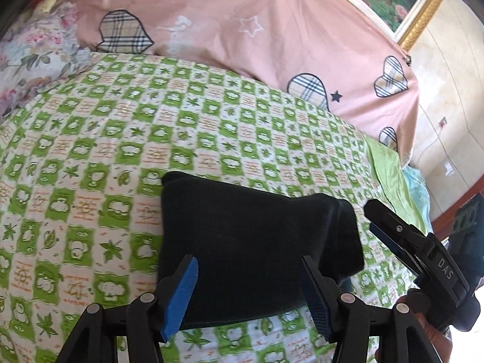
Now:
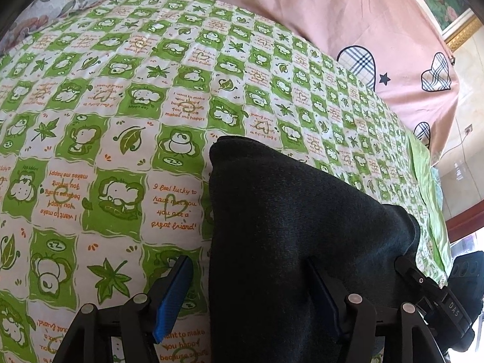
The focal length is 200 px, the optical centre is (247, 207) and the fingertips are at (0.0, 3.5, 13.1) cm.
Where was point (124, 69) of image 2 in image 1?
[116, 131]
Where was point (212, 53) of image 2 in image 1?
[174, 111]
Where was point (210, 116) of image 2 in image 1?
[170, 160]
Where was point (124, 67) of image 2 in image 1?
[115, 130]
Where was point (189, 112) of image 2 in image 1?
[157, 159]
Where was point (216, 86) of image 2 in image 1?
[175, 138]
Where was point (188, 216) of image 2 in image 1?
[156, 218]
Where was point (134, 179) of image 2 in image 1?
[126, 200]
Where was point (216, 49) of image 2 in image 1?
[177, 107]
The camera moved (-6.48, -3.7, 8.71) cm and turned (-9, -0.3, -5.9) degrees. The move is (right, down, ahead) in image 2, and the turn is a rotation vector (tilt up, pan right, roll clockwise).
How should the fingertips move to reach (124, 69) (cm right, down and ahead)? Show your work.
Match in image 1: (116, 131)
Lens distortion: too large to triangulate
Depth ≈ 13.4 cm
Right of the camera ≈ -12.1 cm
Down from the camera ≈ -13.6 cm
From the fingertips = (right, down, depth) − fingertips = (-12.1, -13.6, 13.4) − (0.0, 3.5, 13.1) = (-12.1, -17.1, 0.3) cm
If I closed now, would that point be between the fingertips? no
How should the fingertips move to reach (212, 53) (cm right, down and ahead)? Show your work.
Match in image 1: (174, 111)
Lens distortion: too large to triangulate
Depth ≈ 19.4 cm
Right of the camera ≈ -4.4 cm
Down from the camera ≈ -19.3 cm
From the fingertips = (right, down, depth) − fingertips = (-4.4, -19.3, 19.4) − (0.0, 3.5, 13.1) = (-4.4, -22.8, 6.3) cm
If I closed now, would that point be between the fingertips? no
